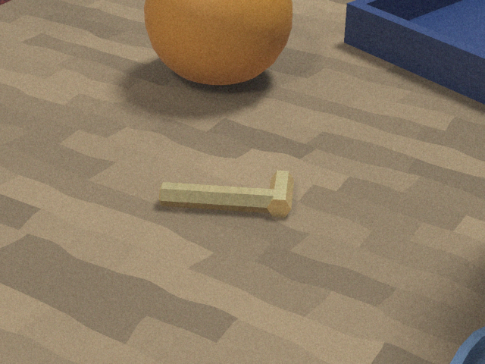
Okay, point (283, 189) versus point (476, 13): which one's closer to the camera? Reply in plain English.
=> Looking at point (283, 189) and point (476, 13), the camera sits closer to point (283, 189).
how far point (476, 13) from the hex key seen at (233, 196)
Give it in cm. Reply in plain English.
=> As the crow flies, point (476, 13) to the hex key seen at (233, 196) is 22.4 centimeters.
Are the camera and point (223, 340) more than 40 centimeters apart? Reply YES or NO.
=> NO
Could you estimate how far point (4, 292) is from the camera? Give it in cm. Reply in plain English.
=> Relative to the camera, point (4, 292) sits at a depth of 29.5 centimeters.
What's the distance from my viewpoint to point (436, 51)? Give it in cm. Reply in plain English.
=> The distance between the camera and point (436, 51) comes out to 41.8 centimeters.
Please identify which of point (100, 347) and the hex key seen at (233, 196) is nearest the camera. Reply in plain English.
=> Out of point (100, 347) and the hex key seen at (233, 196), closest to the camera is point (100, 347).
